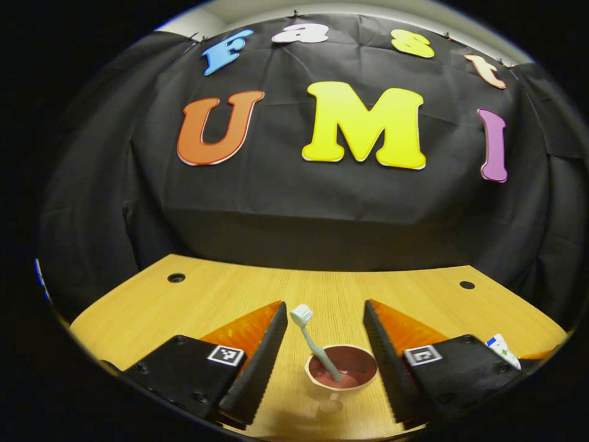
Question: How far back from the lens is the surface at column 286, row 253?
[A] 51.5 cm
[B] 135.7 cm
[C] 31.7 cm
[D] 83.6 cm
Answer: A

Question: How far back from the lens is the surface at column 176, row 153?
[A] 51.0 cm
[B] 93.4 cm
[C] 15.2 cm
[D] 27.9 cm
Answer: A

Question: How far back from the lens is the surface at column 364, row 215?
[A] 46.2 cm
[B] 25.4 cm
Answer: A

Question: How far back from the lens is the surface at column 195, row 310?
[A] 78.0 cm
[B] 49.6 cm
[C] 31.6 cm
[D] 20.1 cm
Answer: C

Question: How far back from the lens is the surface at column 195, row 162?
[A] 50.4 cm
[B] 73.4 cm
Answer: A

Question: How far back from the lens is the surface at column 464, row 275?
[A] 8.5 cm
[B] 18.6 cm
[C] 3.9 cm
[D] 41.0 cm
Answer: D

Question: Tell me if the surface at column 311, row 102 is nearer to the camera than 24 cm.
[A] No
[B] Yes
Answer: A

Question: what's the real distance the surface at column 311, row 102 to the surface at column 195, row 310
[A] 34.6 cm
[B] 62.6 cm
Answer: B

